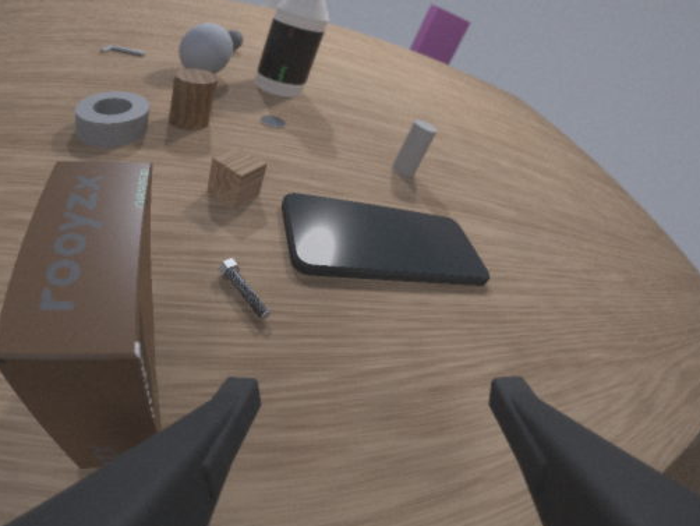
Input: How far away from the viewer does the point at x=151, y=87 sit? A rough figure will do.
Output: 12 inches
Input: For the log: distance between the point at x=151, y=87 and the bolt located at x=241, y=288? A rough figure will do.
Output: 11 inches
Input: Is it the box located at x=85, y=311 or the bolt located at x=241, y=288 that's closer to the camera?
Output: the box
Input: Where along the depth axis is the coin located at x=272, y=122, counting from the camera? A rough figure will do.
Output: 13 inches
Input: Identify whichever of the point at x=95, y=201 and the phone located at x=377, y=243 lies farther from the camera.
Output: the phone located at x=377, y=243
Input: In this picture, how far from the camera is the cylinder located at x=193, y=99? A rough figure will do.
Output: 10 inches
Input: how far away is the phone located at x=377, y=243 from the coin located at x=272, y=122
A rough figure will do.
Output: 7 inches
